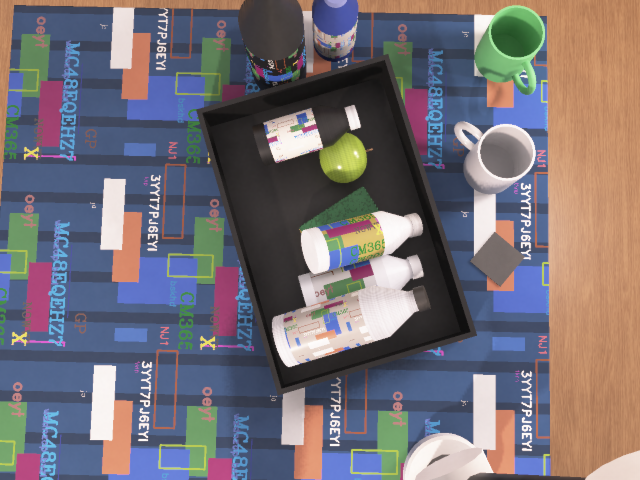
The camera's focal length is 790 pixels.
depth of the tile at (497, 259) (mm) = 1073
depth reading for the bottle at (360, 277) (mm) = 1002
farther from camera (the spot at pixel (410, 241) vs the spot at pixel (611, 345)) = spot at pixel (611, 345)
distance from camera to the spot at pixel (393, 354) (mm) = 1002
the spot at pixel (317, 84) depth (mm) = 1048
range to the spot at pixel (254, 238) (mm) = 1077
measured depth of the spot at pixel (440, 96) (mm) = 1100
the spot at pixel (191, 278) z distance from camera (mm) = 1074
